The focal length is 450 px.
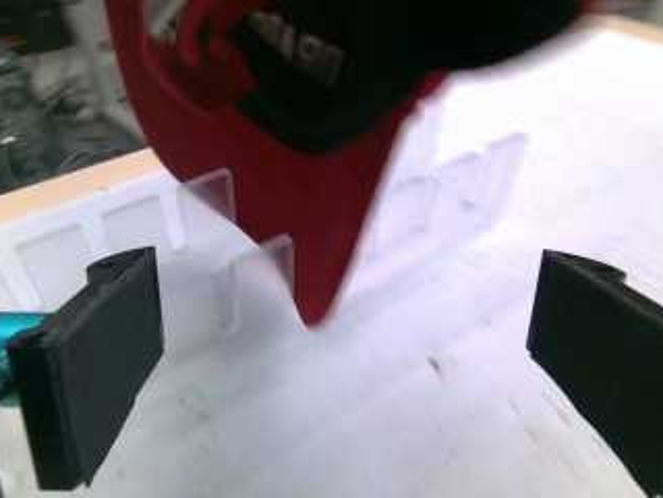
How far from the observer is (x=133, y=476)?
0.612 feet

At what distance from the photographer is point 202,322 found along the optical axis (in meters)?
0.208

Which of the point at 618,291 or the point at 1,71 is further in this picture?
the point at 1,71

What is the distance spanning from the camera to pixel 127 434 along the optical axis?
19.9 cm

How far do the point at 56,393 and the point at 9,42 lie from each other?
2.757 metres

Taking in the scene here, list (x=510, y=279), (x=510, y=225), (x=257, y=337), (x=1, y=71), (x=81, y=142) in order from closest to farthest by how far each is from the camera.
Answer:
(x=257, y=337) → (x=510, y=279) → (x=510, y=225) → (x=1, y=71) → (x=81, y=142)

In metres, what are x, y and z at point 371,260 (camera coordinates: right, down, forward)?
(0.022, 0.006, 0.251)

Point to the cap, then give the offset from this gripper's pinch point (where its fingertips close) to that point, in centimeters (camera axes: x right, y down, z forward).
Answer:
(276,198), offset (-2.6, -3.0, 8.6)

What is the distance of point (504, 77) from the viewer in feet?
1.521

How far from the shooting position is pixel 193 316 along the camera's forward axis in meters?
0.199

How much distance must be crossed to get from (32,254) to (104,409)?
0.525ft

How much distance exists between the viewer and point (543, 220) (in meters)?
0.307

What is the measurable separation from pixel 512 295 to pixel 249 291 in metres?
0.149

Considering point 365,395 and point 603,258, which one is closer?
point 365,395

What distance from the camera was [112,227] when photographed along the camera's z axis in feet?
0.689

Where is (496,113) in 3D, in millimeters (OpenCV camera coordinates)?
(146, -121, 412)

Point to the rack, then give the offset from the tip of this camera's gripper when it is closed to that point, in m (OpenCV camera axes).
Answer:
(218, 281), offset (-0.050, 0.006, 0.076)

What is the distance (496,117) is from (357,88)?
1.065 feet

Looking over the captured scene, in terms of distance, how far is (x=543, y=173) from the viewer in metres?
0.346
